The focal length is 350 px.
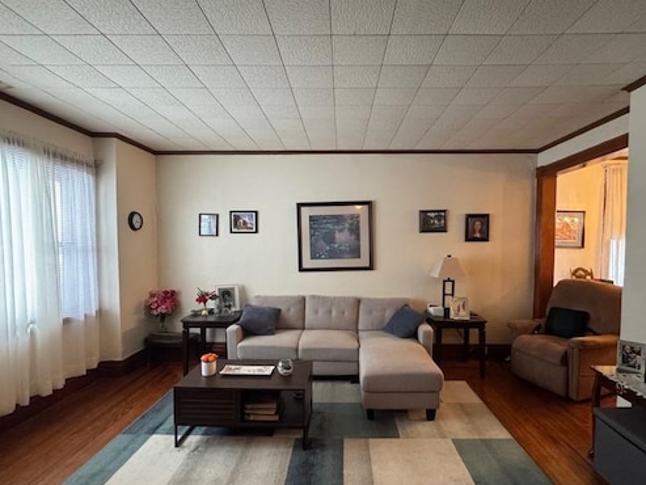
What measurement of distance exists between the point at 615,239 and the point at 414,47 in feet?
15.0

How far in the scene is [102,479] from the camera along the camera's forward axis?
2.23 meters

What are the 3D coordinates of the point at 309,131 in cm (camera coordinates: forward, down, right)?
(381, -117, -13)

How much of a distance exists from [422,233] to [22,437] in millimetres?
4304

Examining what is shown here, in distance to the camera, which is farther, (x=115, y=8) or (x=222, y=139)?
(x=222, y=139)

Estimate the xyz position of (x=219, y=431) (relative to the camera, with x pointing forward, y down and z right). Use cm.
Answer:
(276, 149, -81)

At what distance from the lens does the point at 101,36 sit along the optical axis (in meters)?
2.08

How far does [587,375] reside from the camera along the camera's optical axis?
10.3ft

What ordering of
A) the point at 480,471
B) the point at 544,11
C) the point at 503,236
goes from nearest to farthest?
the point at 544,11, the point at 480,471, the point at 503,236

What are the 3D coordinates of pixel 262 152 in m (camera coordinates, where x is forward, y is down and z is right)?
(4.61, -1.14, -0.76)

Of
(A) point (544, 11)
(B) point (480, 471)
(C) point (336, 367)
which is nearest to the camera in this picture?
(A) point (544, 11)

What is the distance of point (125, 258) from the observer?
412 cm

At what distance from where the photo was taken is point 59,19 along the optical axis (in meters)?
1.94

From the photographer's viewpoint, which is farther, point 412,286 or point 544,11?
point 412,286

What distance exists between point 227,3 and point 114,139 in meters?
2.87

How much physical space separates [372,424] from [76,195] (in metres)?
3.60

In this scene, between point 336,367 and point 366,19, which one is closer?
point 366,19

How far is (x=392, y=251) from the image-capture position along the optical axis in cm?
455

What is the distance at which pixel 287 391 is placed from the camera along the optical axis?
259 centimetres

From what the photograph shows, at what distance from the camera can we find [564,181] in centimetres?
489

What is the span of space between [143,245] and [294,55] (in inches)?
127

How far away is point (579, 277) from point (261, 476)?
4.87 m

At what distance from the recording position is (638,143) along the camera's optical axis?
2487 millimetres
